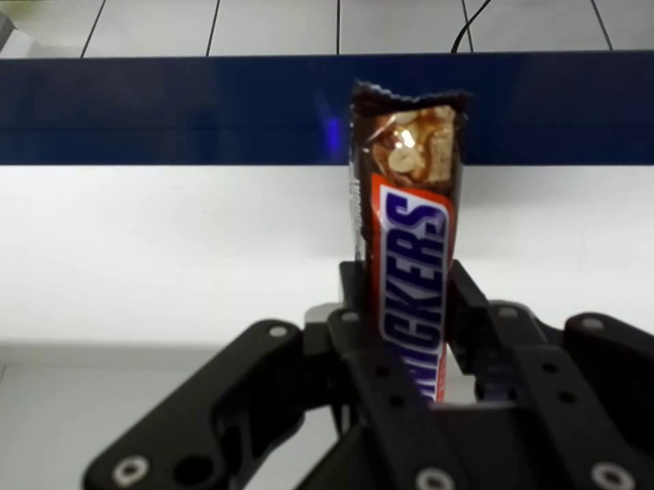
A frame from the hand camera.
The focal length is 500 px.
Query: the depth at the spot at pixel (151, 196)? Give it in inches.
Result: The camera is 9.3 inches from the spot at pixel (151, 196).
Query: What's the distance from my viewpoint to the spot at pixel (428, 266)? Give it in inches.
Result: 5.5 inches, roughly.
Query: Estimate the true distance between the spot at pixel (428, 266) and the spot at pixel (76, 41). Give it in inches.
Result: I'd say 33.2 inches.
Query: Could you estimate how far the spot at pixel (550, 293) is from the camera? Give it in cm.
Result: It's 32.4 centimetres away.
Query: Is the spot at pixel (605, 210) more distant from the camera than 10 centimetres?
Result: yes
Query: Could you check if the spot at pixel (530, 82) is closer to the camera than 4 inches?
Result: no
